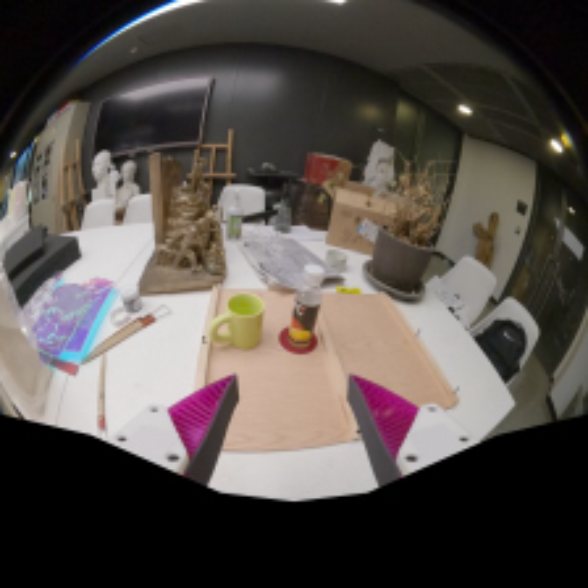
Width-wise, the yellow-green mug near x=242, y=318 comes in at 3.5 in.
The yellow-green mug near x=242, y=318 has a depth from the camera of 16.7 in.
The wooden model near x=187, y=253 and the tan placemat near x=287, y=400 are 19.1 in apart.
